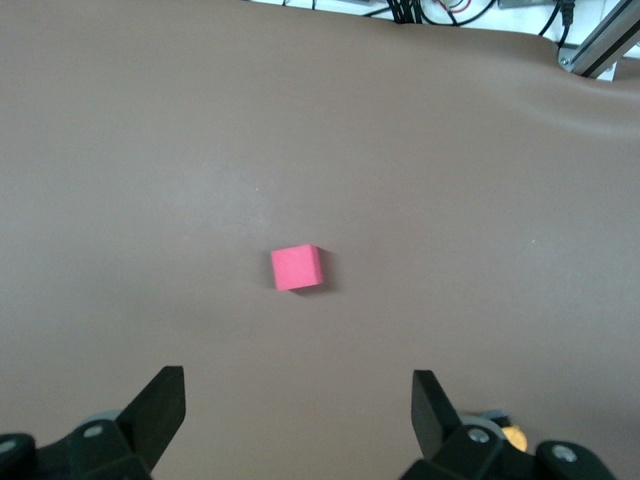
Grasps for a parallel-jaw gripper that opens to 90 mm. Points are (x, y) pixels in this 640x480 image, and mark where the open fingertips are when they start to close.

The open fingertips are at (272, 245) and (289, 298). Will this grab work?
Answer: Yes

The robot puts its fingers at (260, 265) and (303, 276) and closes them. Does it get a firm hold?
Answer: No

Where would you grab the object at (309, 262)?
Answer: [[294, 296], [302, 239]]

